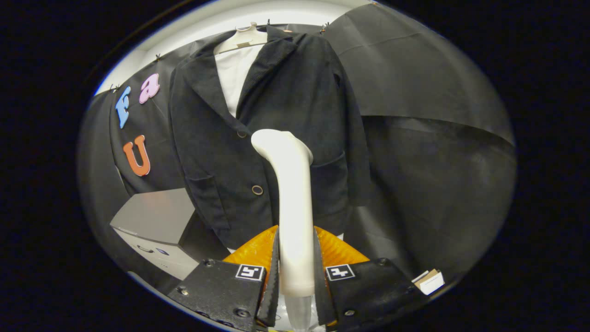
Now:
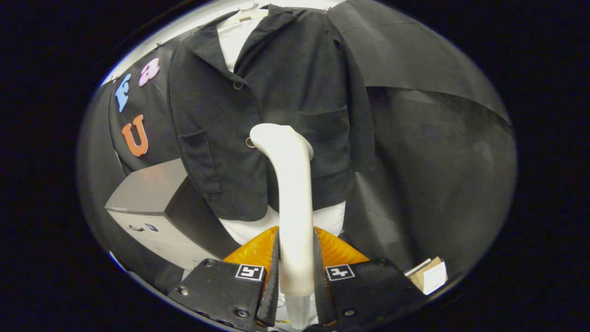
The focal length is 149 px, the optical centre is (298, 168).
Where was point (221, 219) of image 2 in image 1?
[229, 249]
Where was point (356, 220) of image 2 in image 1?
[355, 240]
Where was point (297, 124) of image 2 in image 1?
hidden
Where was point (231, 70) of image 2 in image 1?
[233, 114]
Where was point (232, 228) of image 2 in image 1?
hidden
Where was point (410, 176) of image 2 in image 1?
[406, 201]
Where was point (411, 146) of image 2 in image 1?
[406, 173]
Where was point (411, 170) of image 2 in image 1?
[407, 196]
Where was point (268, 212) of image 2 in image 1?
hidden
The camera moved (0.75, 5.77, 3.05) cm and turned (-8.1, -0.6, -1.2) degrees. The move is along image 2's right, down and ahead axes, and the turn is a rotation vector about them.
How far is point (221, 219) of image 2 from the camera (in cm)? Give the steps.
Same point in image 1: (229, 249)
Lens distortion: too large to triangulate
Depth by eye: about 32.6 cm
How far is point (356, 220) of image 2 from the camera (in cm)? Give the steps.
Same point in image 1: (355, 240)
Lens distortion: too large to triangulate
Depth by eye: about 95.6 cm
